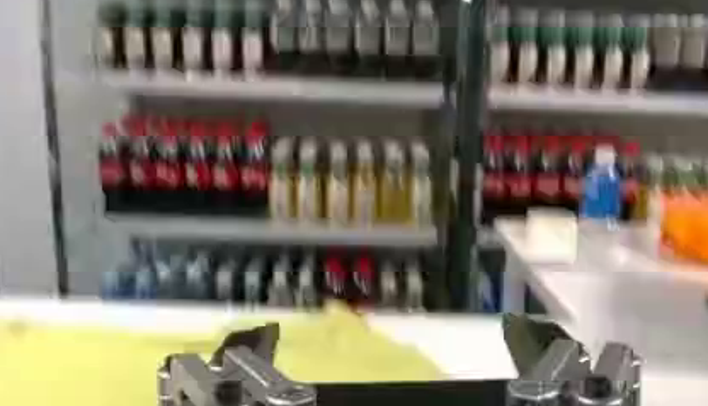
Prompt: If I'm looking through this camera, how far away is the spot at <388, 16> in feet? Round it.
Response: 4

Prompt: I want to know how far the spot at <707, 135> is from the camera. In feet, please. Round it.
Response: 5

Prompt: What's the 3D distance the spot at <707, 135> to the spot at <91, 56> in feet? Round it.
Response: 5

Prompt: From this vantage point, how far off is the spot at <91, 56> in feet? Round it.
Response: 5

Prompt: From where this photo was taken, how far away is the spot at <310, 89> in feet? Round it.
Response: 4

